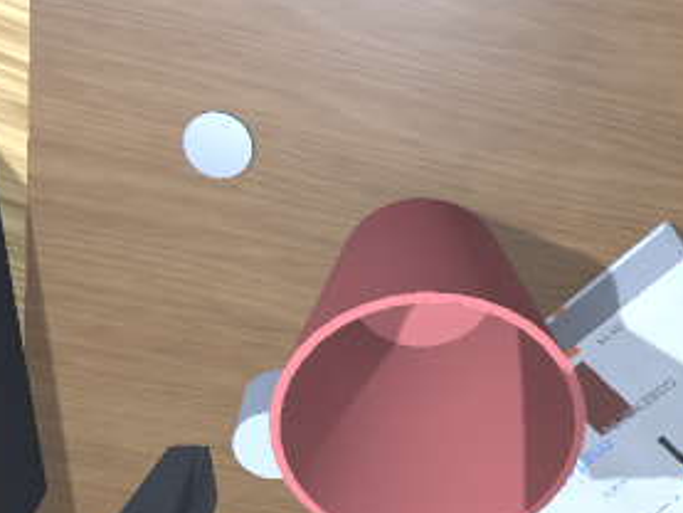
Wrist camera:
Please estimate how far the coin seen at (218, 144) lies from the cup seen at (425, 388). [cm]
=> around 11.3 cm
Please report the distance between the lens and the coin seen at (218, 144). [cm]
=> around 33.1 cm
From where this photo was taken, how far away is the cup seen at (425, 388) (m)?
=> around 0.338 m
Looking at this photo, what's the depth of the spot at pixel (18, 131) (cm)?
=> around 33.7 cm
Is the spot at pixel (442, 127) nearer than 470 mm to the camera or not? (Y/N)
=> Y
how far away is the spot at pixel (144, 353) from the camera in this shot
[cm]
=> around 37.2 cm
